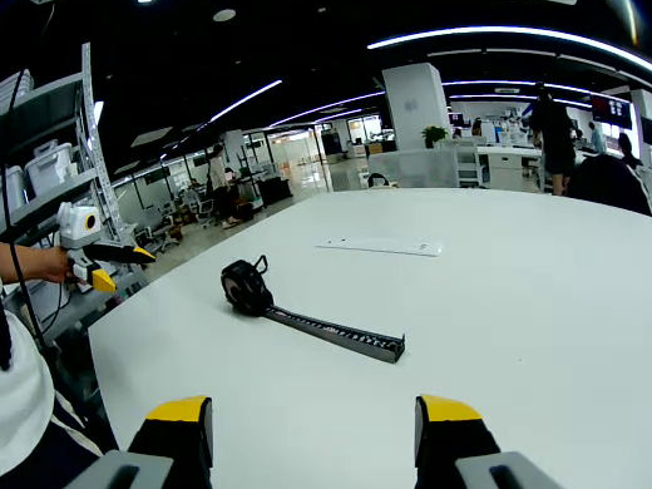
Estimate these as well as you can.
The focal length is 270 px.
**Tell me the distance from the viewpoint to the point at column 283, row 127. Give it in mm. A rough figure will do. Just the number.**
5284

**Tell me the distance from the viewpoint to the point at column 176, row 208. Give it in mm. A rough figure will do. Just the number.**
5044

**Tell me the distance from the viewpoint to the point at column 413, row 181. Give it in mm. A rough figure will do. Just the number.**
1138

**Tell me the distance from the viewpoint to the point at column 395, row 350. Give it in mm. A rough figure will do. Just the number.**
267

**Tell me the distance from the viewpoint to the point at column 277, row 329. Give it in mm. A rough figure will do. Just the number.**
372

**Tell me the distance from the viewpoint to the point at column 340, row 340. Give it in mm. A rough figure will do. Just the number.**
313

